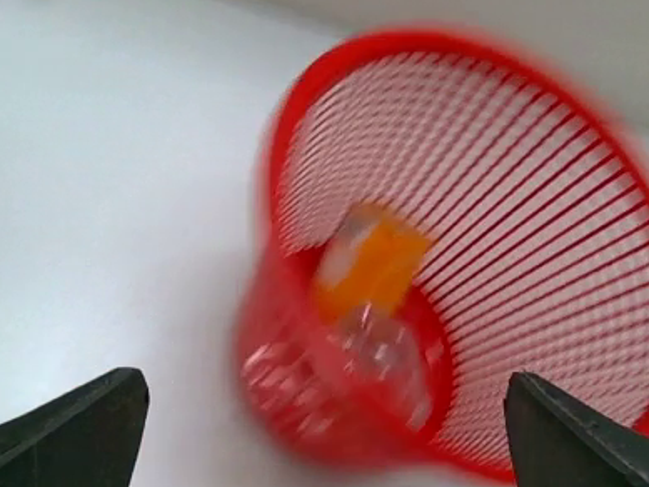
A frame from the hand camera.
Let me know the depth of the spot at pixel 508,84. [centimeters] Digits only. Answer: 41.2
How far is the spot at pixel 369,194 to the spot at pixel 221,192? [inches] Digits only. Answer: 4.9
